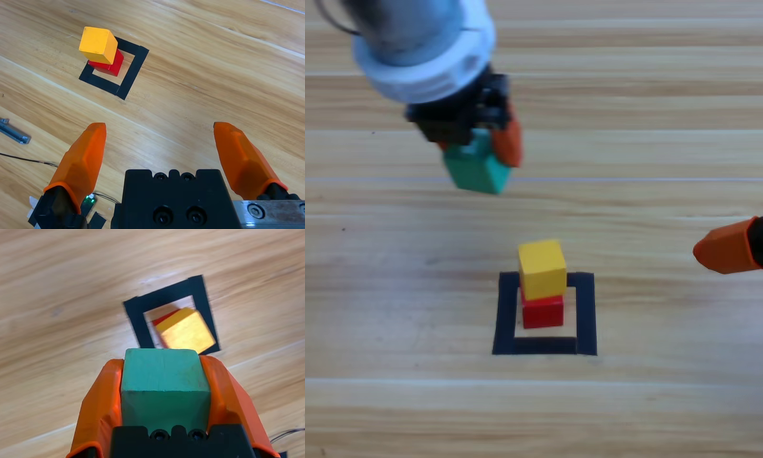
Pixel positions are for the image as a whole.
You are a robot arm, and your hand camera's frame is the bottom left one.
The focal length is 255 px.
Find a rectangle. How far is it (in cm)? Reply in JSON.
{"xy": [136, 315], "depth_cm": 31.1}
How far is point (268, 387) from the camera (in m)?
0.364
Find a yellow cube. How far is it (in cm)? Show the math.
Position in the image: (185, 331)
Opposite edges: (164, 344), (204, 321)
Apparent size = √((204 − 164)² + (344 − 321)²) = 46 px
Physical size ≈ 4.4 cm
Distance from the camera = focal length × physical size ÷ apparent size = 255 × 4.4 ÷ 46 = 24.4 cm
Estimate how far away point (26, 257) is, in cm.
27.8
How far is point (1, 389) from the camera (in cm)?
31.6
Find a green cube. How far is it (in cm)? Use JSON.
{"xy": [164, 386], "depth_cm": 11.4}
